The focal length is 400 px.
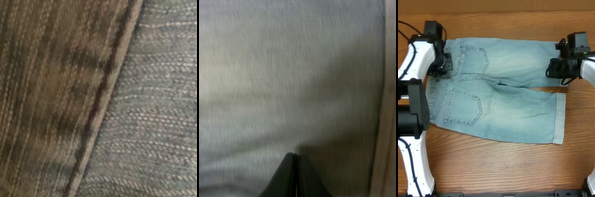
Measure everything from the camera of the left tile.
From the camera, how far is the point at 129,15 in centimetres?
8.4

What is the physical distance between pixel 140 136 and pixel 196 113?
0.53 inches

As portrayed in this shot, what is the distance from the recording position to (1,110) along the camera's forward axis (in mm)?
89

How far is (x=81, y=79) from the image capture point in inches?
3.42

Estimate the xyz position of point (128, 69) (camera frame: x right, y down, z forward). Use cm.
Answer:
(0.6, -0.6, 8.7)

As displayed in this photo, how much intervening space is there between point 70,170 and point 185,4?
45mm

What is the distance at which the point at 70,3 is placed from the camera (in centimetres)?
8.3

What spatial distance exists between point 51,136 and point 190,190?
0.115 feet

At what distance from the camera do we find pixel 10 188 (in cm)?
9.4

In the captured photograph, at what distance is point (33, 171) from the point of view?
0.304 feet

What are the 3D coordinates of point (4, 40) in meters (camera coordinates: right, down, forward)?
(-0.020, -0.012, 0.085)

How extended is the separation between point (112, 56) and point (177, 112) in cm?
2.0

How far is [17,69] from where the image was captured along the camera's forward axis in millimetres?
87

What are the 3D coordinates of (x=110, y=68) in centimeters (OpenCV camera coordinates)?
(0.2, -0.6, 8.7)

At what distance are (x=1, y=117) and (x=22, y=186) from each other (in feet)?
0.06

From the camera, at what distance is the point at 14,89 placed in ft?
0.29

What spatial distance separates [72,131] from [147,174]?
0.02 metres

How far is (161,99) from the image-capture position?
9.0 centimetres
